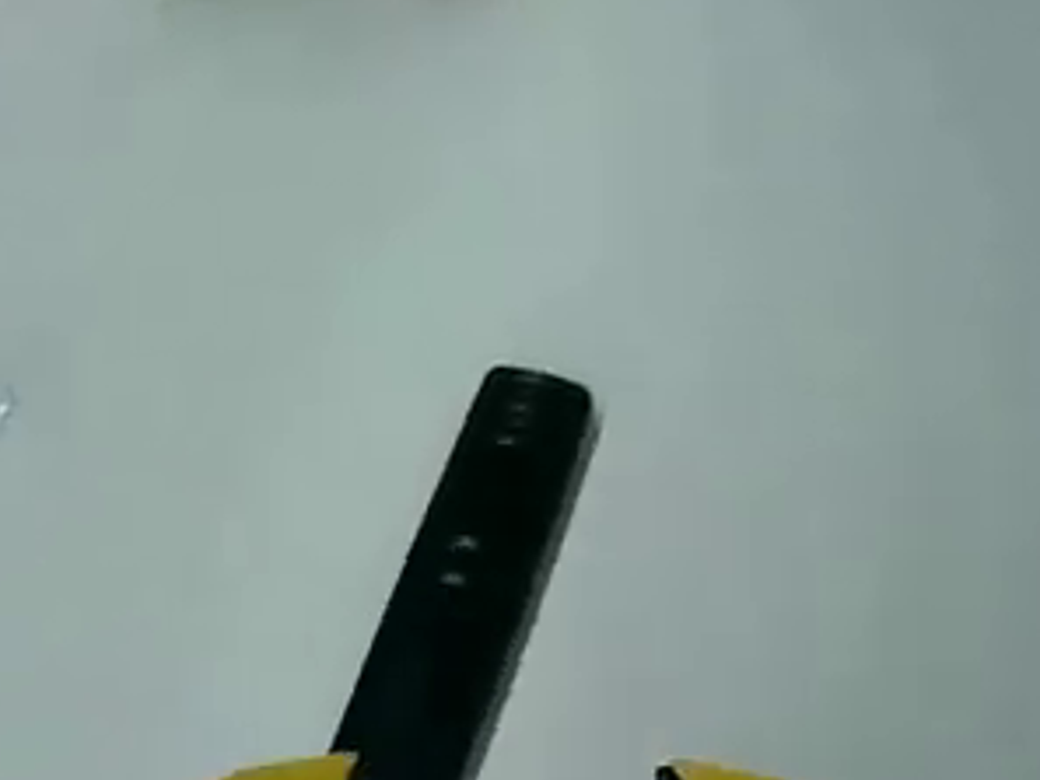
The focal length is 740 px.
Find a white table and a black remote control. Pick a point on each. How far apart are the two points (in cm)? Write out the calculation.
White table: pixel (870, 267), depth ≈ 26.4 cm
Black remote control: pixel (467, 599), depth ≈ 20.9 cm
Gap across the image ≈ 18.7 cm
Depth gap = 26.4 − 20.9 = 5.5 cm
Distance = √(gap across the image² + depth gap²) = √(18.7² + 5.5²) = 19.5 cm
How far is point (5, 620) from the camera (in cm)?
22.4
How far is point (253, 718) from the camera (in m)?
0.203
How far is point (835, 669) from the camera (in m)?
0.194
